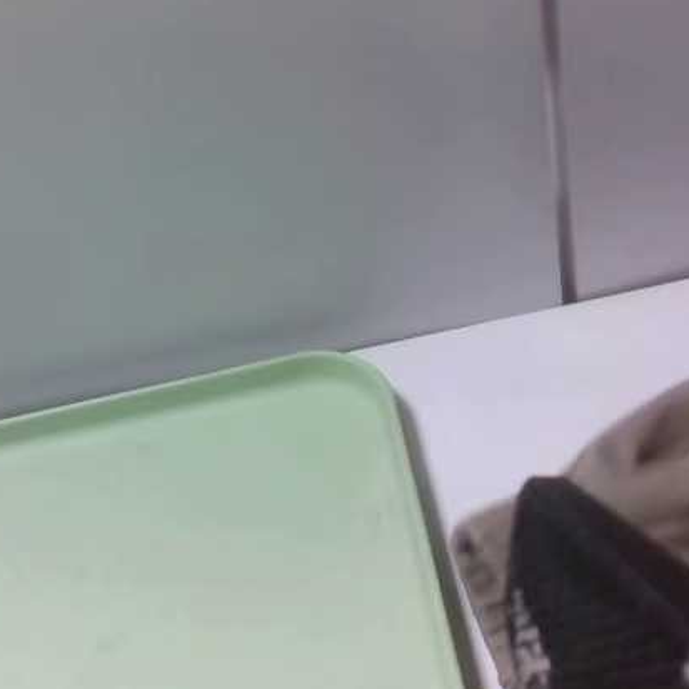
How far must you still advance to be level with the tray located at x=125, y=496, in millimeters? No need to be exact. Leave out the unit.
224
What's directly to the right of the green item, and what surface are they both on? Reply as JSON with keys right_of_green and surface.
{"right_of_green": "crumpled brownish cloth-like item", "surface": "white tabletop"}
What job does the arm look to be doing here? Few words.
Possibly handling or folding cloth
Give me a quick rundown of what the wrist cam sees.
A pale green tray with a raised rim and rounded corner sits on a white surface at the lower left. At the lower right there's a crumpled brownish fabric-looking item with a dark, blurry shape in front of it, probably part of the gripper. Behind it all is a plain grey panel with a dark vertical seam.
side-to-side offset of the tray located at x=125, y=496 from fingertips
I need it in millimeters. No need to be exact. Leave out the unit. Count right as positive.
-30
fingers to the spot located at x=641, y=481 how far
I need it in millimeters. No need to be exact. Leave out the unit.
253
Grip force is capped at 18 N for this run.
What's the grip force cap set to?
18 N
